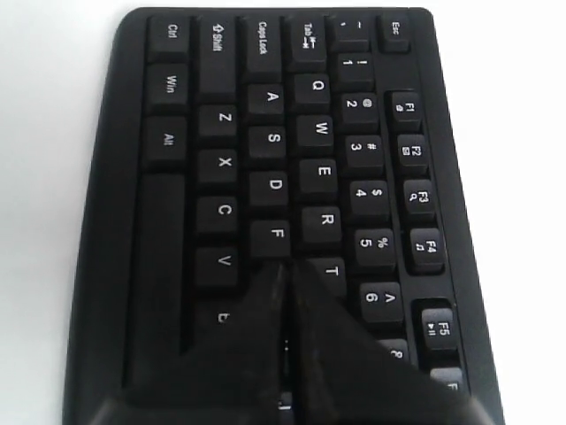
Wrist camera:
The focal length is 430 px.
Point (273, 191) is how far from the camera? I'd estimate 162 millimeters.
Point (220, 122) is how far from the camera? I'd estimate 170 millimeters.
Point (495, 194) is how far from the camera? I'd estimate 195 millimeters.
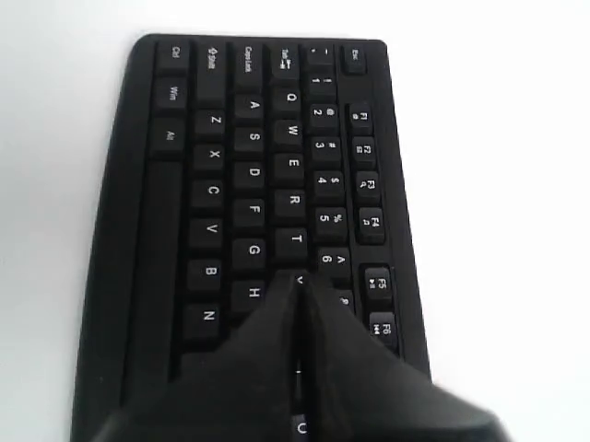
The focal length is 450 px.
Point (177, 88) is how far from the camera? I'd estimate 229 millimeters.
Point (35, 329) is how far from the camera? I'd estimate 198 millimeters.
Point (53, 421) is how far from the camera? I'd estimate 187 millimeters.
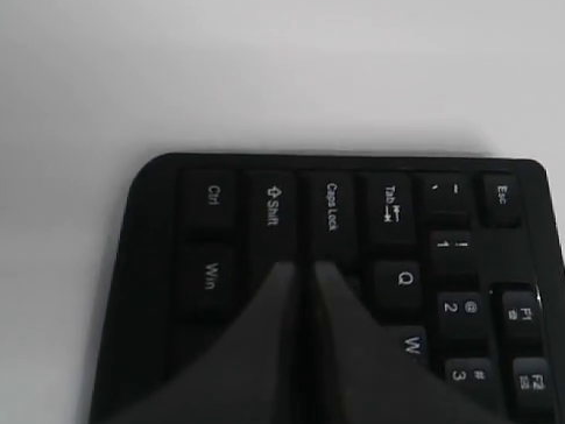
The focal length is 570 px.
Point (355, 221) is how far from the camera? I'd estimate 182 millimeters.
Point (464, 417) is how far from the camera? I'd estimate 63 millimeters.
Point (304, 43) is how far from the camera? I'd estimate 220 millimeters.
